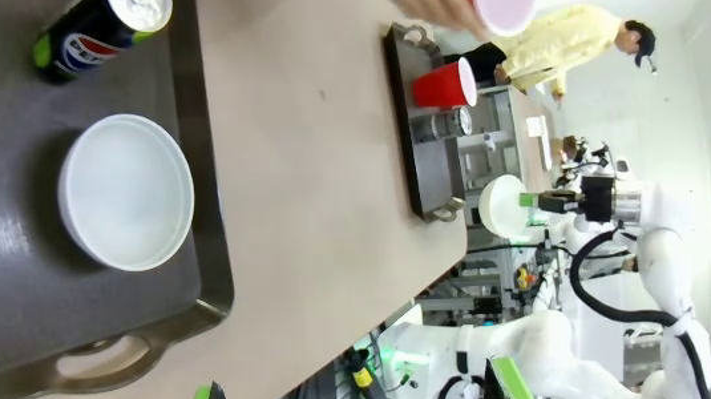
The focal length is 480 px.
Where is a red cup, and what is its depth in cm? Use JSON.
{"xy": [447, 87], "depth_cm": 94.6}
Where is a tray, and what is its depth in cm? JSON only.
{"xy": [7, 299], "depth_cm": 29.0}
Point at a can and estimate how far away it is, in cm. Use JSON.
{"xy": [122, 9], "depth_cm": 26.7}
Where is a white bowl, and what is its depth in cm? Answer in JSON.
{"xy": [125, 182], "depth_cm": 37.3}
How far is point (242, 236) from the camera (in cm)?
53.1
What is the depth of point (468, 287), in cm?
273.6
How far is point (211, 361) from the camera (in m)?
0.475
